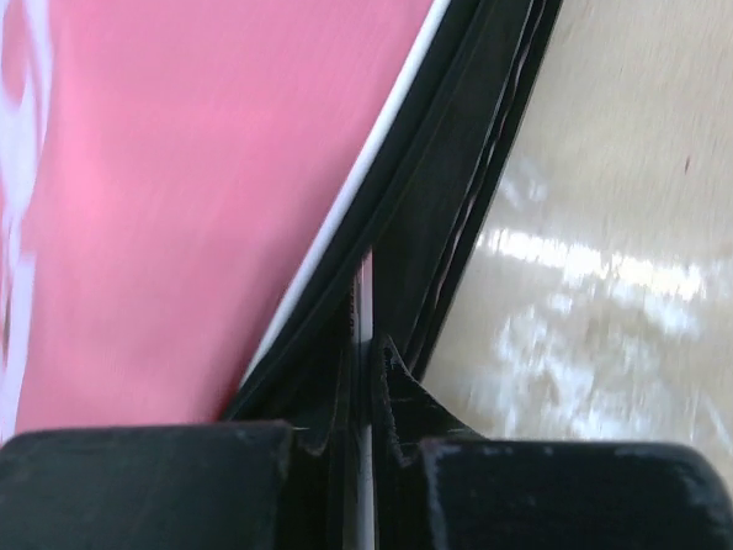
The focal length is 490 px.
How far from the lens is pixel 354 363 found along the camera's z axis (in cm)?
11.6

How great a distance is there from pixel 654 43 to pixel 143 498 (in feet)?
0.63

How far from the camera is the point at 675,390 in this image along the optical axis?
16.1cm

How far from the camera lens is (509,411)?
0.17 m

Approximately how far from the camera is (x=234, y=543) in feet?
0.10

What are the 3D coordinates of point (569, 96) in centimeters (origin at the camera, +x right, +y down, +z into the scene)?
(6.8, -6.0, 16.3)

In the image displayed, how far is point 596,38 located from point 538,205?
5.8cm

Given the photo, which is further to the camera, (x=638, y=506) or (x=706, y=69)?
(x=706, y=69)

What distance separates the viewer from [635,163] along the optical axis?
0.16 m

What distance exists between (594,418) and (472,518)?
0.509ft

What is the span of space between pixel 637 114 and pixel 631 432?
107 mm

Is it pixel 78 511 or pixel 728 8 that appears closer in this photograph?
pixel 78 511

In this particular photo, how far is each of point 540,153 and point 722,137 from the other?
0.06m

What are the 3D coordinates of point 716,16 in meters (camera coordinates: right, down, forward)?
(0.114, -0.084, 0.158)

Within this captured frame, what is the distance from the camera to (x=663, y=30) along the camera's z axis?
160mm

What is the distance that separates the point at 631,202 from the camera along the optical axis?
0.16 meters

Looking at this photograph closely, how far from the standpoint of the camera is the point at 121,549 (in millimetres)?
29

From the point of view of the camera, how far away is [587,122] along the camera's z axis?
163 millimetres

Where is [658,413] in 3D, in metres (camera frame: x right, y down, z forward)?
(0.099, 0.047, 0.161)
